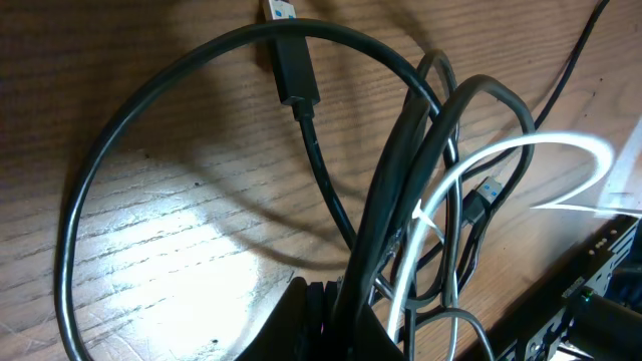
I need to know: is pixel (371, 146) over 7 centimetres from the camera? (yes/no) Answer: yes
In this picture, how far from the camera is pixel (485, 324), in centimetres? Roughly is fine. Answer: about 31 centimetres
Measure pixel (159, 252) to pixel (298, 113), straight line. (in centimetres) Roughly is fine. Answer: about 7 centimetres
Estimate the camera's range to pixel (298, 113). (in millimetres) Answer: about 127 millimetres
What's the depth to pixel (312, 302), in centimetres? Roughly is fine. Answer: about 8 centimetres
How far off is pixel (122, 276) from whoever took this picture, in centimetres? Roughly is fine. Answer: about 12 centimetres
